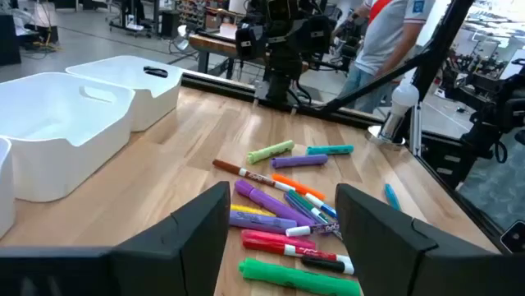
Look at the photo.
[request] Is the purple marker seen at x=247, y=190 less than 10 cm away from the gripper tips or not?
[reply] No.
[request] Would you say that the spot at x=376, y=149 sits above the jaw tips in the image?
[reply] Yes.
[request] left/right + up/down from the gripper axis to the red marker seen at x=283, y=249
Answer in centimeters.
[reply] 1.0 right, 14.4 down
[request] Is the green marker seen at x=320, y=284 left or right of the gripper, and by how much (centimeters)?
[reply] 4.4 right
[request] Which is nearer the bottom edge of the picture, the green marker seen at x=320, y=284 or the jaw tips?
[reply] The green marker seen at x=320, y=284.
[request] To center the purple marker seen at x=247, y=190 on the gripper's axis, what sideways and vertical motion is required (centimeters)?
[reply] 3.4 left, 12.2 down
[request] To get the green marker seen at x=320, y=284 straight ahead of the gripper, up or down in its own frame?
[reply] down
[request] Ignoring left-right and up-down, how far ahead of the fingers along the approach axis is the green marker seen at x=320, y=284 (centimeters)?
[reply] 9.9
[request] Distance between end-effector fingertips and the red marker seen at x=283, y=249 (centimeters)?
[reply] 20.0
